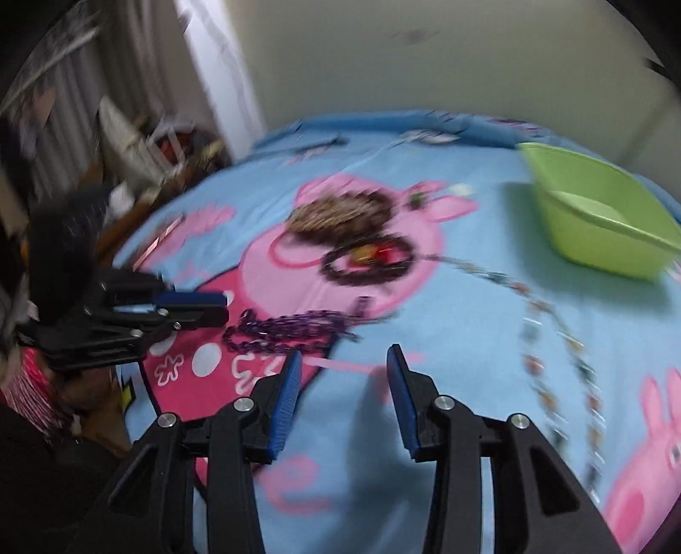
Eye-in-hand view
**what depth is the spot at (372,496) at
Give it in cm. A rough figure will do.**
I'd say 9 centimetres.

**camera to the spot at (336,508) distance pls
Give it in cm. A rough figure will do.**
I'd say 9 centimetres.

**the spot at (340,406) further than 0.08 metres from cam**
Yes.

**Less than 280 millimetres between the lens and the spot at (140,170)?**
No.

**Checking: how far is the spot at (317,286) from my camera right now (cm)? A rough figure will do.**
Its depth is about 19 centimetres.

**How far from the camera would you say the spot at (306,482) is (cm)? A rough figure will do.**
Its depth is about 10 centimetres.

